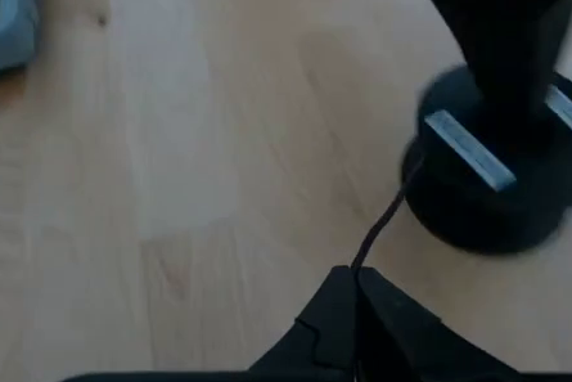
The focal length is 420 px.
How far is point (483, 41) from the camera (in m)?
0.120
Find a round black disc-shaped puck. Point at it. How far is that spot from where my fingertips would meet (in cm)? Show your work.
Where the fingertips would meet: pixel (356, 283), depth ≈ 10.9 cm
Round black disc-shaped puck: pixel (489, 203), depth ≈ 13.4 cm
Ahead = object depth − fingertip depth = 13.4 − 10.9 = 2.5 cm
Right of the fingertips ≈ 4.5 cm
Down from the fingertips ≈ -2.1 cm
Total distance = √(ahead² + right² + down²) = √(2.5² + 4.5² + (-2.1)²) = 5.6 cm
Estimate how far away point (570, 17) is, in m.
0.109
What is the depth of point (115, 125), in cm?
18.3
